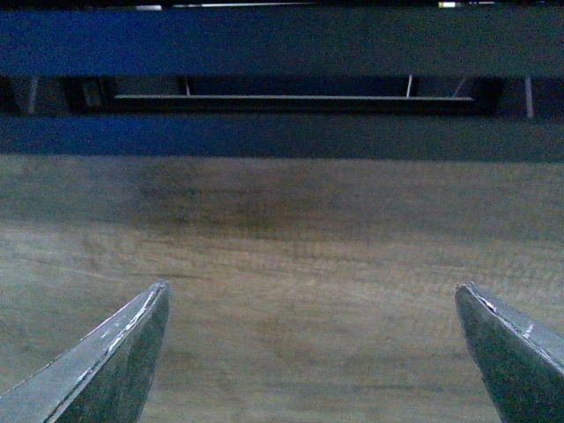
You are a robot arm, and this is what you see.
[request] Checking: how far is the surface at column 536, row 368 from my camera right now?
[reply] 2.9 inches
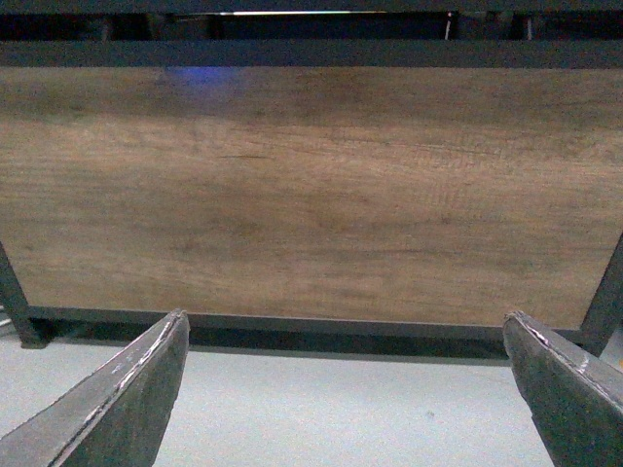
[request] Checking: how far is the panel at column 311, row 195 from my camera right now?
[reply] 21.3 inches
